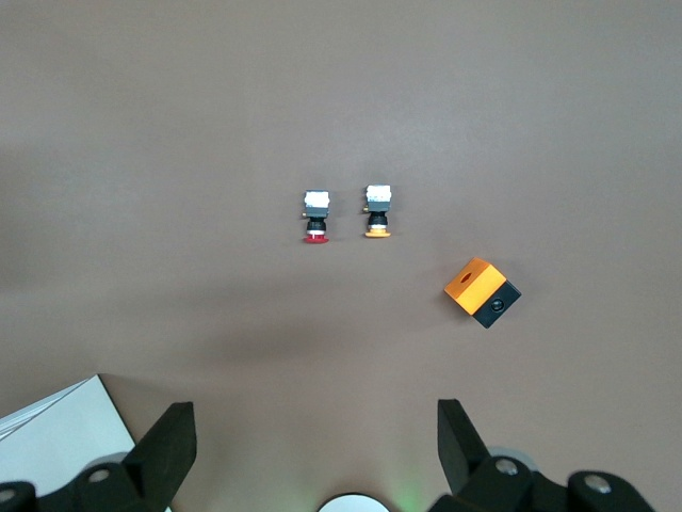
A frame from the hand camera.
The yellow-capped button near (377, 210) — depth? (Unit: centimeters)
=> 61.3
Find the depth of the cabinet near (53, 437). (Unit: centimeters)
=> 54.3
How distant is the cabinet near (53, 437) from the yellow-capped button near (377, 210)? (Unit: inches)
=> 21.2
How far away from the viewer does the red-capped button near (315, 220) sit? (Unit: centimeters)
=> 62.0
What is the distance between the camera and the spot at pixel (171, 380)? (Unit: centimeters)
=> 67.9
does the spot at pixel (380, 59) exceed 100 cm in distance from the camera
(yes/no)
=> no
